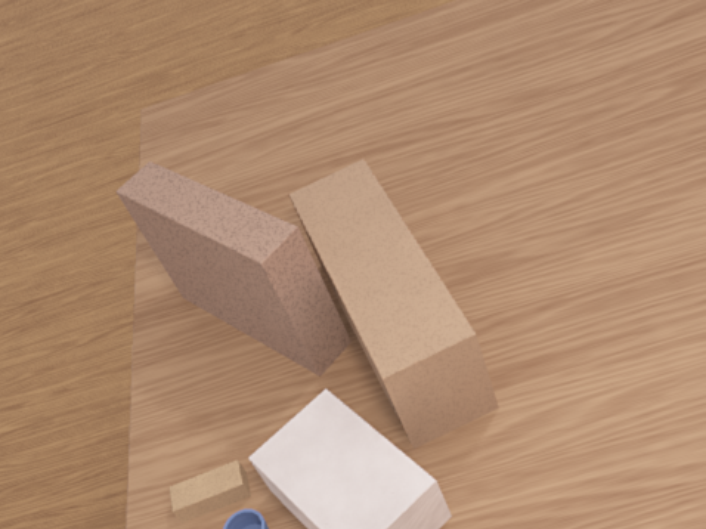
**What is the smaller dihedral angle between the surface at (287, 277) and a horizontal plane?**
About 90°.

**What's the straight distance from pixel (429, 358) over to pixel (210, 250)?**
About 0.21 m.

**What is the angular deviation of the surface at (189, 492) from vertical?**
About 90°.

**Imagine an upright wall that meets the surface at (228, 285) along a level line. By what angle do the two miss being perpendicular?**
About 90°.

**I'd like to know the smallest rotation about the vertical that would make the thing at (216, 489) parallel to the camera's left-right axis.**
About 15°.

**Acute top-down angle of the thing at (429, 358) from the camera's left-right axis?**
About 70°.

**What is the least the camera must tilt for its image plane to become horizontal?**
About 46°.

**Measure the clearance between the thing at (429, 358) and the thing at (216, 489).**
About 0.13 m.

